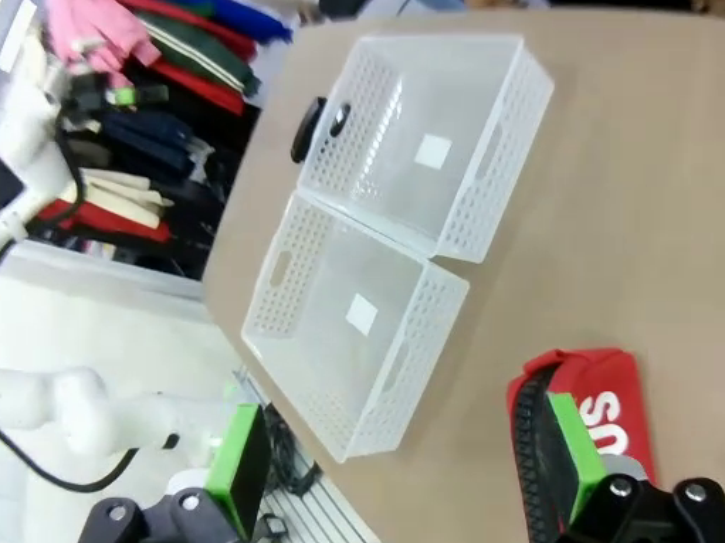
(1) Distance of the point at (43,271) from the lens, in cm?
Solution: approx. 178.8 cm
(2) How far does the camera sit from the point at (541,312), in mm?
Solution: approx. 419 mm
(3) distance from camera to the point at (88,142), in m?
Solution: approx. 1.727 m
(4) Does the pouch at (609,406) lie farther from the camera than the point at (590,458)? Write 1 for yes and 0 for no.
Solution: 1
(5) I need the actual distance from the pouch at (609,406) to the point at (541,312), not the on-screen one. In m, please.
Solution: approx. 0.116 m
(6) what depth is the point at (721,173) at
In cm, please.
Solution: approx. 31.0 cm
